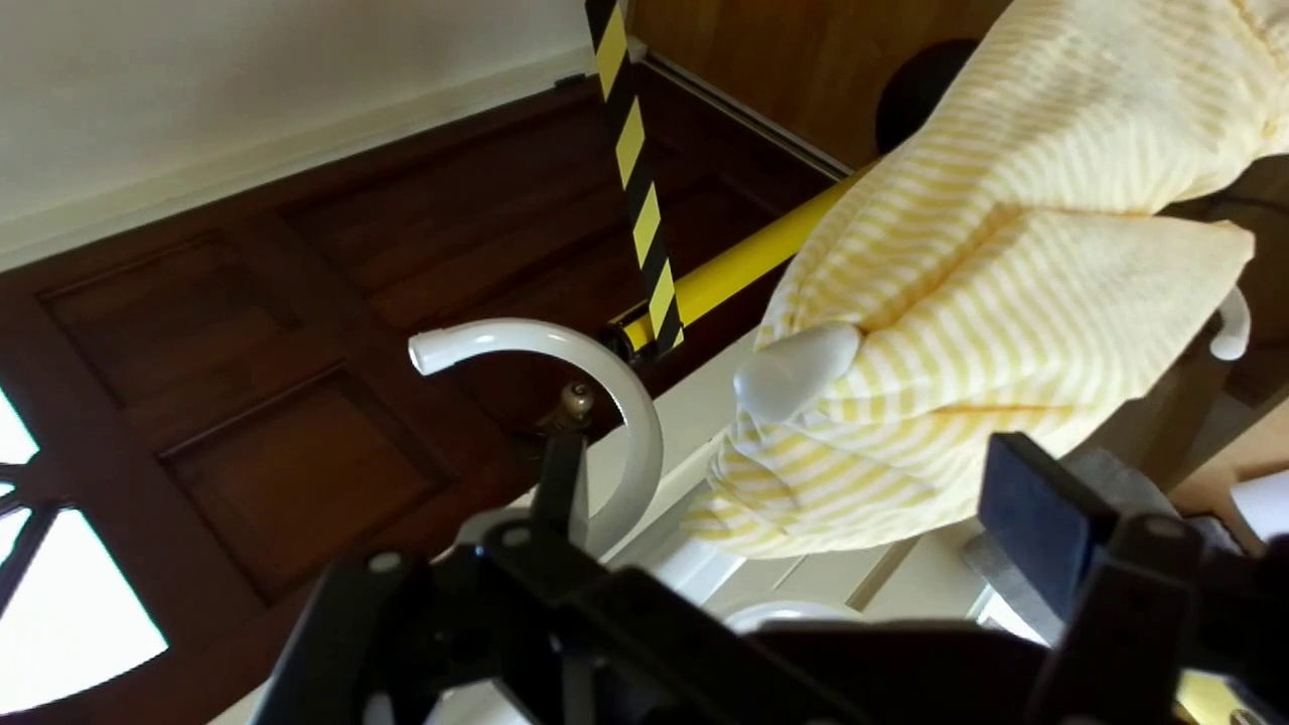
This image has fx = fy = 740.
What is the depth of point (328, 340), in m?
1.195
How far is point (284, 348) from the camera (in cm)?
116.8
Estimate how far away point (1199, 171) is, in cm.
29.3
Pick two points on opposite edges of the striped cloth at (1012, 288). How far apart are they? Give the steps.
Real size ≈ 11.2 cm
Edges: (876, 163), (1133, 398)
Size in pixels = √((1133 − 876)² + (398 − 163)²) = 348 px
